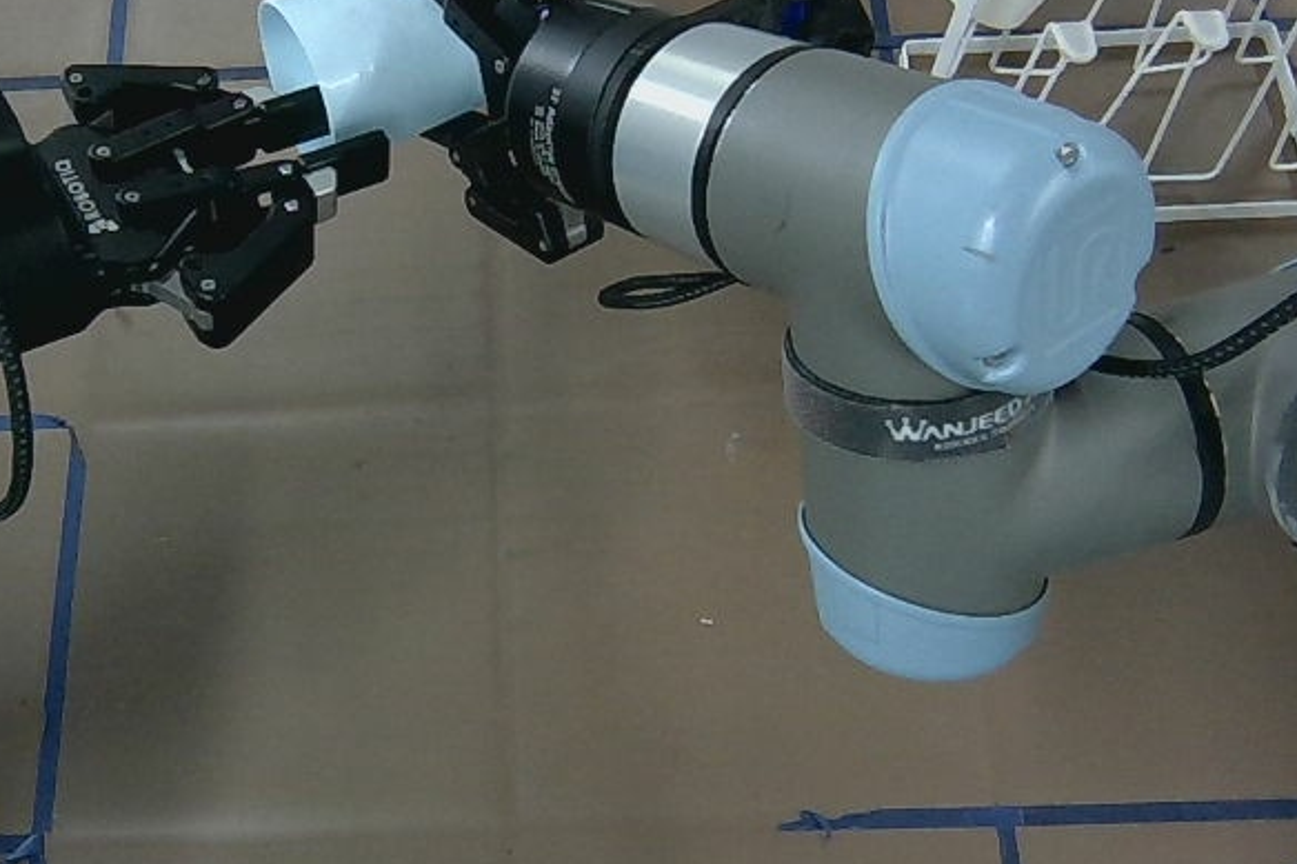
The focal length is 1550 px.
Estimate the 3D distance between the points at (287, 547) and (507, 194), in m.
0.30
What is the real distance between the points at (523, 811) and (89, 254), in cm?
39.2
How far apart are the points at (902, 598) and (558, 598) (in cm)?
36.4
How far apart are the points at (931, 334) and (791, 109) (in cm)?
7.8
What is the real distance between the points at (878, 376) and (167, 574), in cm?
51.4
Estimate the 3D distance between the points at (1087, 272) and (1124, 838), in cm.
46.8
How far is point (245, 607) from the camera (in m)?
0.84
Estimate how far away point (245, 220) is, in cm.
57.9
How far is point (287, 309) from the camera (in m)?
0.92
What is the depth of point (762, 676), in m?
0.81
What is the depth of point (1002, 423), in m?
0.45
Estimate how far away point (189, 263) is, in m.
0.54
